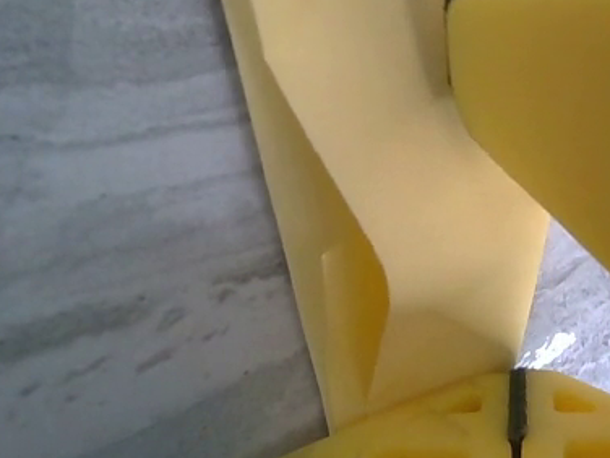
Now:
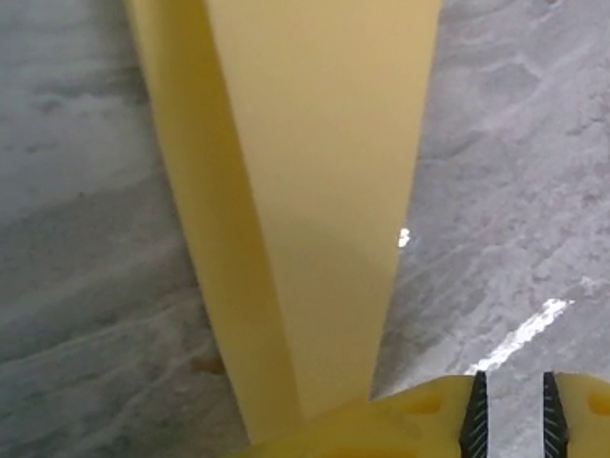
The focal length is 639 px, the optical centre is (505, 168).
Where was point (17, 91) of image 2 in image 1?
[199, 285]
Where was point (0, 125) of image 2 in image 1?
[184, 318]
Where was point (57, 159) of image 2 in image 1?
[228, 342]
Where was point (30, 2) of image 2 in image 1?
[214, 202]
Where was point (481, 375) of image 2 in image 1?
on the gripper
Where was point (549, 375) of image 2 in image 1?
on the gripper
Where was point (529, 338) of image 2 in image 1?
out of view
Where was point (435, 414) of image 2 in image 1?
on the gripper
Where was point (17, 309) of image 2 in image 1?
out of view
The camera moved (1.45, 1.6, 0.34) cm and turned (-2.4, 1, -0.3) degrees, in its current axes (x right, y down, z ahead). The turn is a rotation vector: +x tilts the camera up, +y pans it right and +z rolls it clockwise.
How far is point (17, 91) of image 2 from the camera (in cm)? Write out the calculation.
Same point in image 1: (199, 285)
Lens distortion: too large to triangulate
Depth ≈ 5.9 cm
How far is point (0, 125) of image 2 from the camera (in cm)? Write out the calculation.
Same point in image 1: (184, 318)
Lens distortion: too large to triangulate
Depth ≈ 5.9 cm
